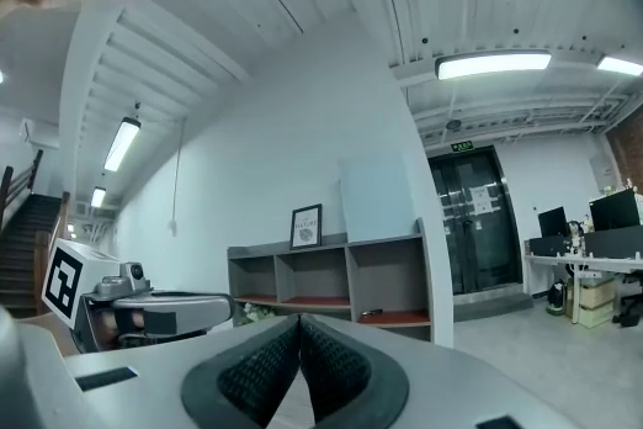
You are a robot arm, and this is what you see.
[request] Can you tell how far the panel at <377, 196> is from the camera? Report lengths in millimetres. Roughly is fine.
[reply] 626 mm
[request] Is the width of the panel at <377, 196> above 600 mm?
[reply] no
